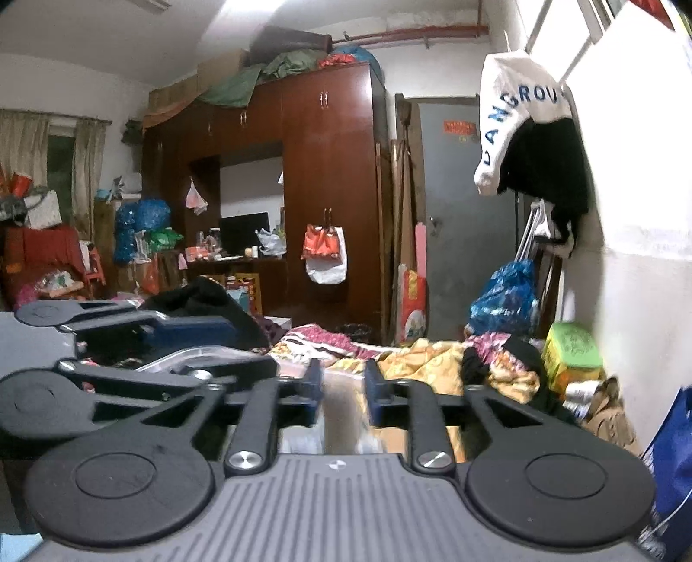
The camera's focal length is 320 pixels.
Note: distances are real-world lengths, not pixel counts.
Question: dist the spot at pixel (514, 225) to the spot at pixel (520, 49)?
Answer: 1.4m.

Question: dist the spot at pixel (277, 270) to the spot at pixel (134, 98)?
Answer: 3.0m.

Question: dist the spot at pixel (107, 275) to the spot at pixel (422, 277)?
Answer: 3.1m.

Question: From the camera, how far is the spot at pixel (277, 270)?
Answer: 2.6m.

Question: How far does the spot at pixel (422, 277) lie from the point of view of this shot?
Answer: 2.5m.

